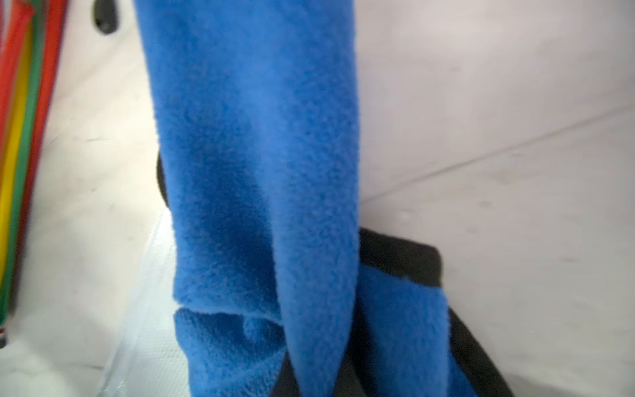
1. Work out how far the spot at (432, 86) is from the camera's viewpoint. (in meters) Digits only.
0.080
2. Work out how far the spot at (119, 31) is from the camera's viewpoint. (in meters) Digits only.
0.129
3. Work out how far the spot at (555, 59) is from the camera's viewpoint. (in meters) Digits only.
0.069
